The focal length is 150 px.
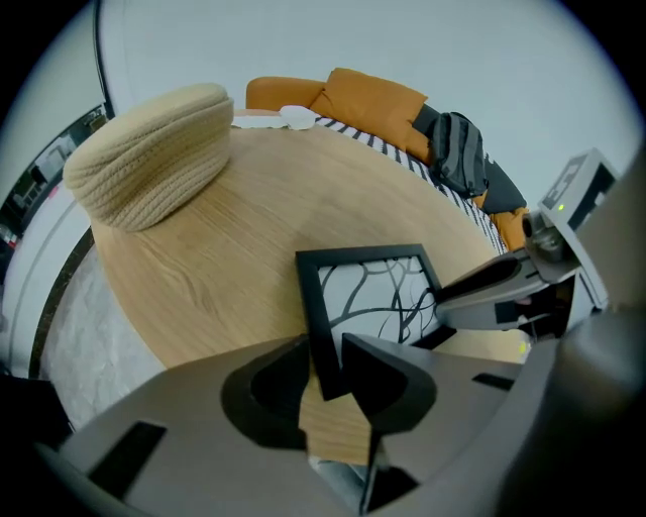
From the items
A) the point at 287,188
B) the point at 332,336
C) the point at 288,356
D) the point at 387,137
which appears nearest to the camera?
the point at 288,356

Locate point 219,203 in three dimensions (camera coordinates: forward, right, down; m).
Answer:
(0.141, -0.111, -0.060)

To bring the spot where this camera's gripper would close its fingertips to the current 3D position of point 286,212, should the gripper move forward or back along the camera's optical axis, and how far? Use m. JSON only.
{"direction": "forward", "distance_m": 0.045}

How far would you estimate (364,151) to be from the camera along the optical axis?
0.286 metres

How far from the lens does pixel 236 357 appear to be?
64mm

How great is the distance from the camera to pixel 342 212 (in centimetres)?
17.5

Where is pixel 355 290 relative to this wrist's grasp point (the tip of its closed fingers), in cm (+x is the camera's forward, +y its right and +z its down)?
(1.5, 2.0, -2.7)

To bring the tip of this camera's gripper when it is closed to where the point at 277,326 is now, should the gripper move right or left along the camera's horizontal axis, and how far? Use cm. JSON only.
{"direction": "left", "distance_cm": 4.2}

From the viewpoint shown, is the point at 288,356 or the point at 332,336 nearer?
the point at 288,356

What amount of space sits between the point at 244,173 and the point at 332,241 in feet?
0.484

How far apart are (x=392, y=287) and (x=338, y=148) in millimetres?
278

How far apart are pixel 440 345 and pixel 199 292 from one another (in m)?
0.231

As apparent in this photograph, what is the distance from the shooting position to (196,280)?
0.103 meters

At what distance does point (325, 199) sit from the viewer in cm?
17.9

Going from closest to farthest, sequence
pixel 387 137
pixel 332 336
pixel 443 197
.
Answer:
pixel 332 336 < pixel 443 197 < pixel 387 137

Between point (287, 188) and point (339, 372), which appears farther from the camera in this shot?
point (287, 188)

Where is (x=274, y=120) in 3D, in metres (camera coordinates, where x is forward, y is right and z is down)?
(0.259, -0.107, -0.306)

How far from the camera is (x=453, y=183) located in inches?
20.34

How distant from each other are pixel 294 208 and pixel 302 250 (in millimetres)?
54

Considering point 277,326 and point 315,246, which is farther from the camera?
point 315,246

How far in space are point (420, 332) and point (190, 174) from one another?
280 millimetres

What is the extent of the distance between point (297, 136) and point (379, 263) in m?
0.290

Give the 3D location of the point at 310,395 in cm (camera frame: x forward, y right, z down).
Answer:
(8.5, -0.9, 9.6)

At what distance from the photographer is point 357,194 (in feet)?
0.655

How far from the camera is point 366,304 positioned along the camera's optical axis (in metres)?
0.121

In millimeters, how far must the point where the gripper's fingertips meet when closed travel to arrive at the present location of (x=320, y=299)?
25

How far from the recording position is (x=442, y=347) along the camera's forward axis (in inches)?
4.79
